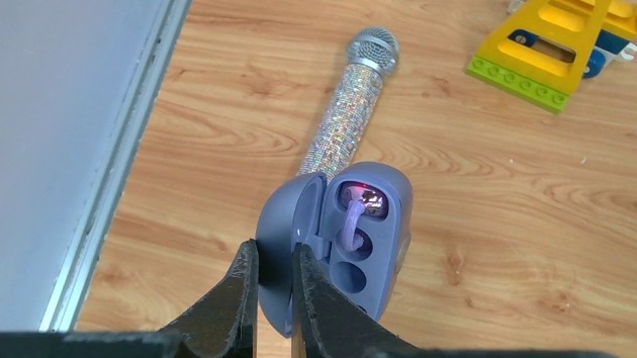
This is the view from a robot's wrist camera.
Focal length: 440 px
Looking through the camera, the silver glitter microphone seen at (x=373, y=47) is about 404 millimeters away.
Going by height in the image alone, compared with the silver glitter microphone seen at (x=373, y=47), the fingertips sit lower.
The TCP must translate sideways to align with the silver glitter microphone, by 85 millimeters to the right.
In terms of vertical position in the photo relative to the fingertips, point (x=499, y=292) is further down.
